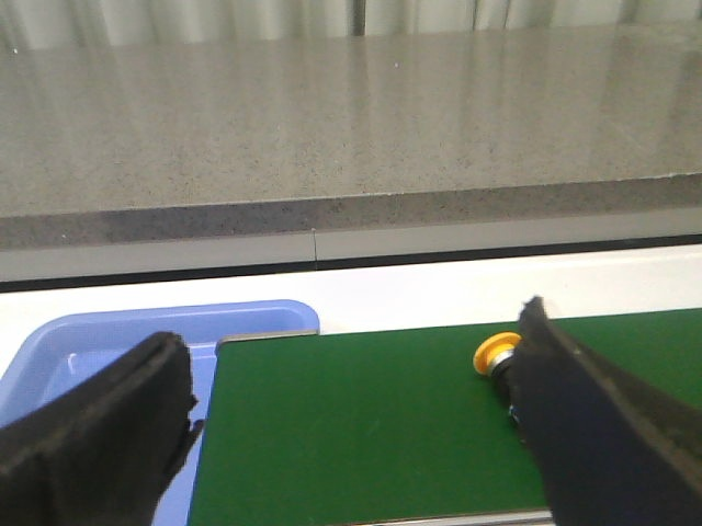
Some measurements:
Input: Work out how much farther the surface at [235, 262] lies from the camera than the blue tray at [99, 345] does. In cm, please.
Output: 9.6 centimeters.
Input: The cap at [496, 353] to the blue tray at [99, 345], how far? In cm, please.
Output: 35.7 centimeters.
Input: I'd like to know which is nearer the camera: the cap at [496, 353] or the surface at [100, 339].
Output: The cap at [496, 353].
